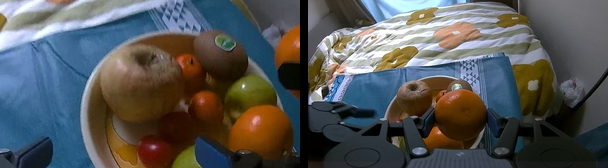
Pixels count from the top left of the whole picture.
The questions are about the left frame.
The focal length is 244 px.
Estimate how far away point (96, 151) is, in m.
0.195
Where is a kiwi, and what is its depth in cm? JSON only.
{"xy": [220, 53], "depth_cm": 22.5}
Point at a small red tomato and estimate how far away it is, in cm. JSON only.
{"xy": [154, 153], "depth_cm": 20.3}
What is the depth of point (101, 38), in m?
0.318
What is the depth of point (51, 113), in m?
0.253
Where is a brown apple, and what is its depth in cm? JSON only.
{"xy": [141, 83], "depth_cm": 19.8}
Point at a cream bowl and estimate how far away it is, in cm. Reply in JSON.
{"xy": [95, 86], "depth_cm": 23.4}
